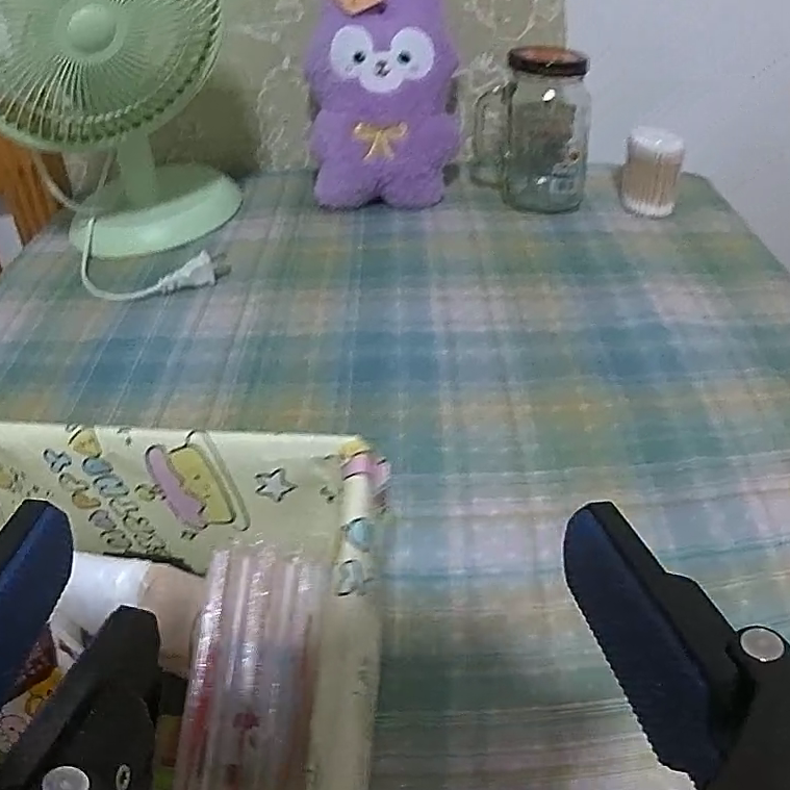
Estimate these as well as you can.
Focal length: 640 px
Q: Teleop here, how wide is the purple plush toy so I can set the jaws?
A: Close to 12.3 cm.
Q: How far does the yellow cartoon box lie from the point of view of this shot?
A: Maybe 23.4 cm.
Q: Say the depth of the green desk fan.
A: I'd say 39.0 cm.
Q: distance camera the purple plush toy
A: 52.3 cm, roughly.
